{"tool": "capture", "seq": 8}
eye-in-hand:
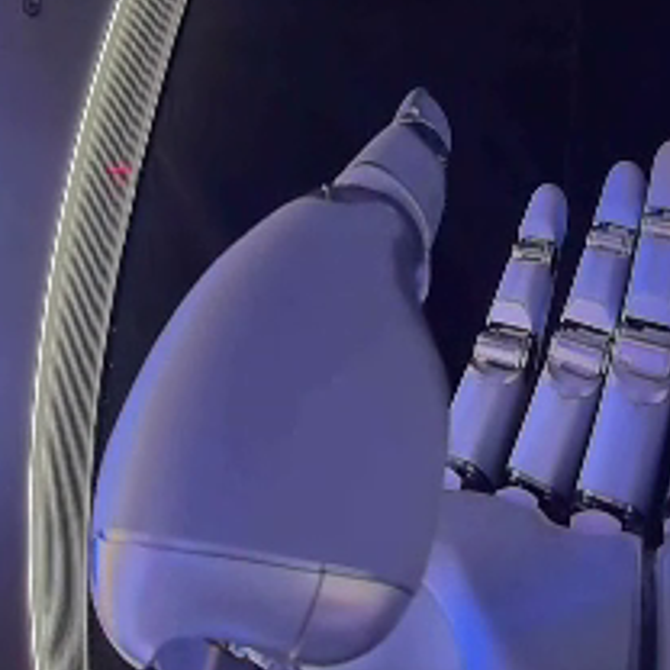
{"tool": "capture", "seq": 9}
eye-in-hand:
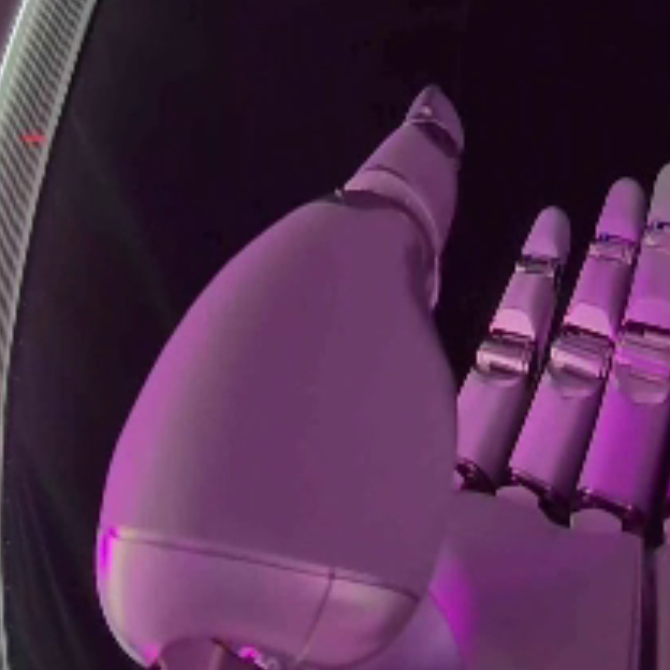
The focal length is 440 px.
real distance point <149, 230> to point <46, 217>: 58.0cm
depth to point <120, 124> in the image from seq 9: 92.5cm
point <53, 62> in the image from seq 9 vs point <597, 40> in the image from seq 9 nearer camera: point <597, 40> in the image from seq 9
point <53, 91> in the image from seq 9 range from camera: 114.8cm
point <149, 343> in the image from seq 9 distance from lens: 74.7cm
